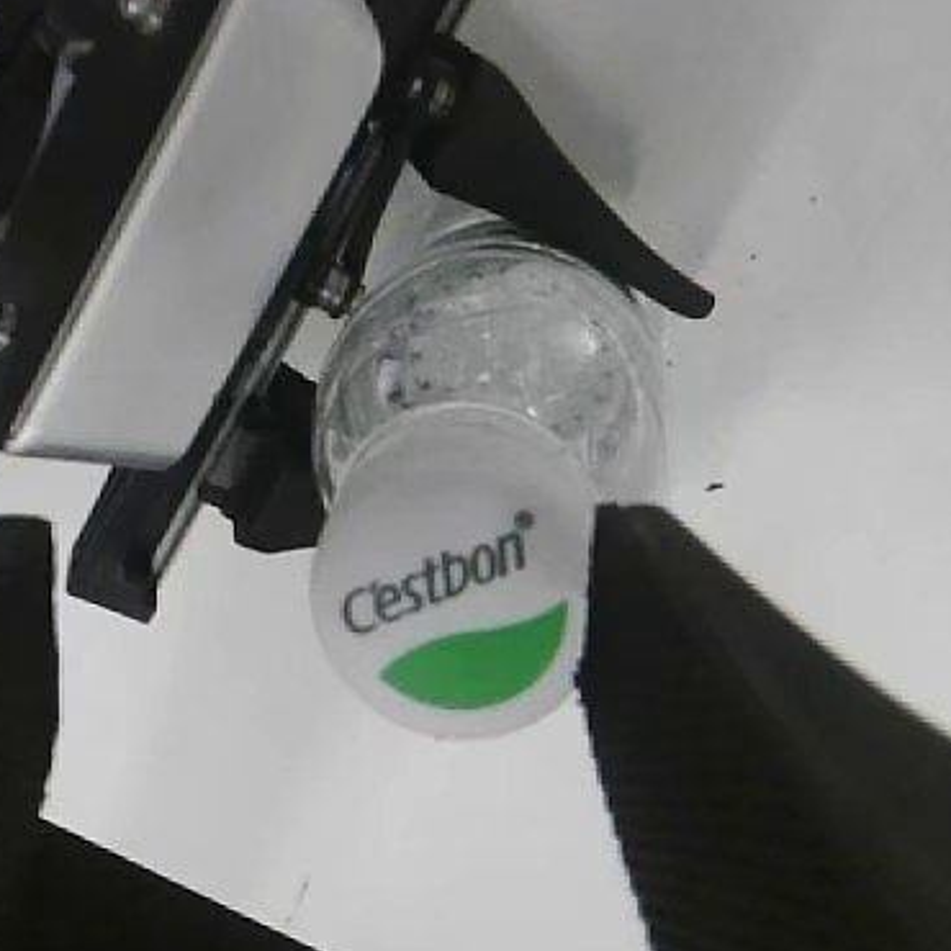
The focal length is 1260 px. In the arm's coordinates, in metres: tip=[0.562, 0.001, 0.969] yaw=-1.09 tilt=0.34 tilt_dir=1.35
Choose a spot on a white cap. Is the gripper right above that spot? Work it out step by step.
White cap: at (448, 592)
Where the gripper would land: (346, 568)
Offset right in the image ≈ 0.010 m
Offset up in the image ≈ -0.002 m
Image right, in the arm's axes = (cos(yaw), sin(yaw)) = (cos(-1.09), sin(-1.09)) = (0.462, -0.887)
Image up, in the arm's axes = (-sin(yaw), cos(yaw)) = (0.887, 0.462)
Move = offset right × image right + offset up × image up = 0.010 × (0.462, -0.887) + (-0.002) × (0.887, 0.462) = (0.003, -0.010) m
New position = tip + move = (0.562, 0.001) + (0.003, -0.010) = (0.565, -0.009) m
Distance to move = √(0.003² + (-0.010)²) = 0.010 m
Lined up (within 0.02 m)? 0.010 < 0.02, so yes
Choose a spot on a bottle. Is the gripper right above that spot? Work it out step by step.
Bottle: at (448, 494)
Where the gripper would land: (346, 568)
Offset right in the image ≈ 0.010 m
Offset up in the image ≈ 0.008 m
Image right, in the arm's axes = (cos(yaw), sin(yaw)) = (cos(-1.09), sin(-1.09)) = (0.462, -0.887)
Image up, in the arm's axes = (-sin(yaw), cos(yaw)) = (0.887, 0.462)
Move = offset right × image right + offset up × image up = 0.010 × (0.462, -0.887) + 0.008 × (0.887, 0.462) = (0.012, -0.005) m
New position = tip + move = (0.562, 0.001) + (0.012, -0.005) = (0.574, -0.004) m
Distance to move = √(0.012² + (-0.005)²) = 0.013 m
Lined up (within 0.02 m)? 0.013 < 0.02, so yes
